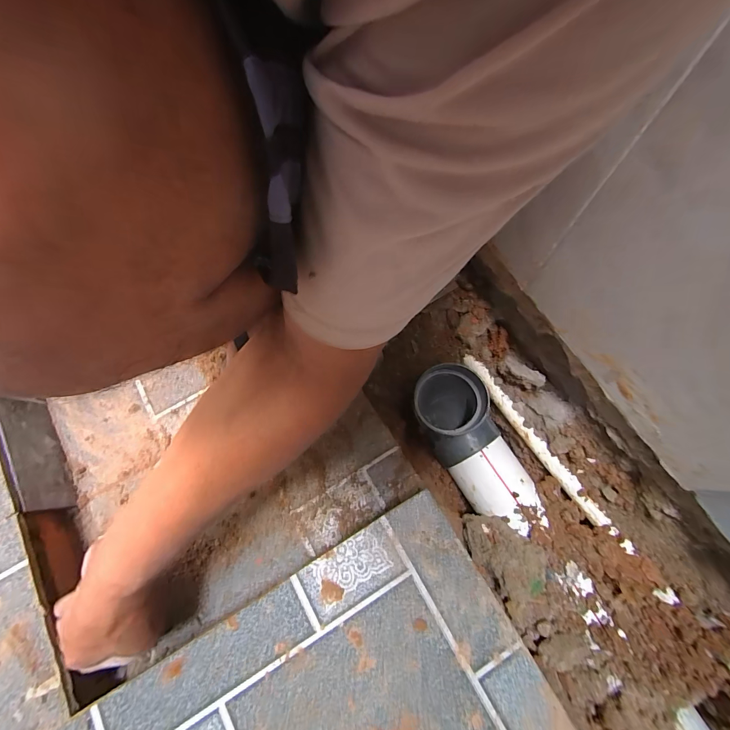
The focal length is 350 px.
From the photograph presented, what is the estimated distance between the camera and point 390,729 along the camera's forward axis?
0.30 metres

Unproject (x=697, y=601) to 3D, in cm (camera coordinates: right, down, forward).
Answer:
(37.0, 26.3, 39.3)

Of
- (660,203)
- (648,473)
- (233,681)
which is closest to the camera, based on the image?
(660,203)

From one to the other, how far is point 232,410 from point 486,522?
35.7cm

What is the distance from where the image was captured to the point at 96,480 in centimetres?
44.9

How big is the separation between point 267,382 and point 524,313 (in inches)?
13.54

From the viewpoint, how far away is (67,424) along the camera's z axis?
0.47 meters

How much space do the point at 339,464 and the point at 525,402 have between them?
262mm

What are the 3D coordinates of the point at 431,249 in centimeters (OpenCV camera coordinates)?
(3.0, -5.1, 15.7)

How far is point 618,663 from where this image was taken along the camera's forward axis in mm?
408

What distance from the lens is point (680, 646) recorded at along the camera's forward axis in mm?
393

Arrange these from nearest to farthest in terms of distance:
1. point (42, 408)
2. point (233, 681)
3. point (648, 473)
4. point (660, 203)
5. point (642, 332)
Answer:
1. point (660, 203)
2. point (642, 332)
3. point (233, 681)
4. point (648, 473)
5. point (42, 408)

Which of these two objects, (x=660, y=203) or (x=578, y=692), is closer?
(x=660, y=203)

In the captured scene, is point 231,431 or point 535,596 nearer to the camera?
point 231,431

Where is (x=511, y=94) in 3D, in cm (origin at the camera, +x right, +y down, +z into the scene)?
(4.3, -7.8, 10.2)

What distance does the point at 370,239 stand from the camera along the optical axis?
14.4 centimetres

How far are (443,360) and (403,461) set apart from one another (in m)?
0.17

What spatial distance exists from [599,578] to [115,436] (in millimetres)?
631

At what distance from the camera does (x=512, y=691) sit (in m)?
0.31

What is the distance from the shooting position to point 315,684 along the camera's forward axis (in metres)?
0.32

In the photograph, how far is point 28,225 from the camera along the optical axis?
7.9 cm

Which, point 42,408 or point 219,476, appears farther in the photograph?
point 42,408

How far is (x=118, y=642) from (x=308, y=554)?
0.611ft
